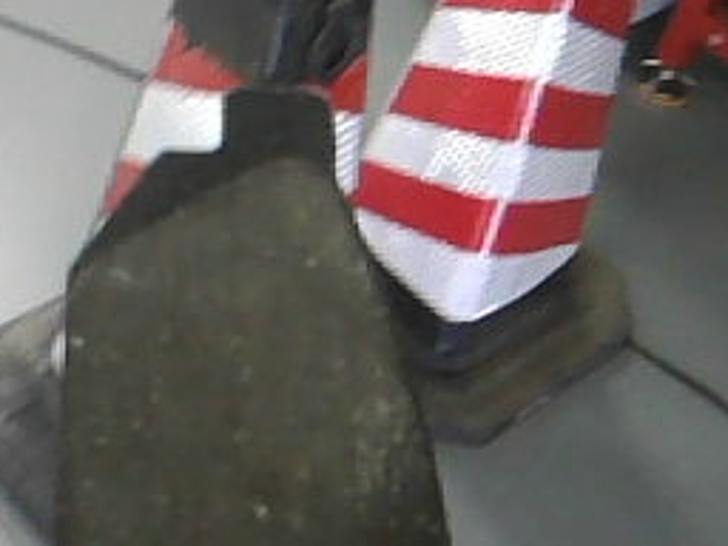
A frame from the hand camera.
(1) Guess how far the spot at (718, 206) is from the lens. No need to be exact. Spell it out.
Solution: one hundred eighty centimetres
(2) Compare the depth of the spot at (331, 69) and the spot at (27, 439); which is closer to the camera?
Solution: the spot at (331, 69)
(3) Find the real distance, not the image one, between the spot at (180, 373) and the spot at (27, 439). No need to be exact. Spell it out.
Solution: one hundred seventeen centimetres
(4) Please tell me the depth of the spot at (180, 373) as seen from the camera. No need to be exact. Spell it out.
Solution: twelve centimetres
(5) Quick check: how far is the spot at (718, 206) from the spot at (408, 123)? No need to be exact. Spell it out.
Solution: fifty-eight centimetres
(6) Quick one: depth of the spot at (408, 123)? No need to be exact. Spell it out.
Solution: one hundred thirty-eight centimetres
